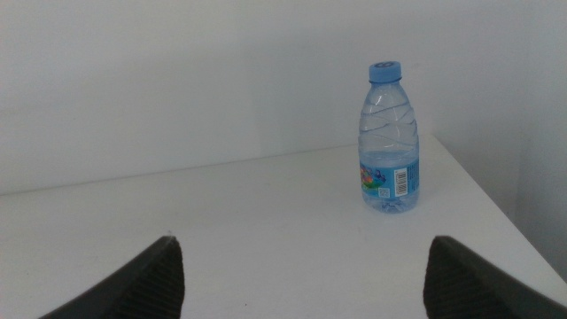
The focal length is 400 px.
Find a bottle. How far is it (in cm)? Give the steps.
Location: (388, 140)
Edge pixels: (388, 61), (388, 212)
Size in the image = 212 - 61 = 151 px
Real size ≈ 16.4 cm
Distance = focal length × real size / size in the image = 400 × 16.4 / 151 = 43.4 cm
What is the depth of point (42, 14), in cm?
55.5
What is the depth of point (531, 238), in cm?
64.3
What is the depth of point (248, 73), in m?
0.59
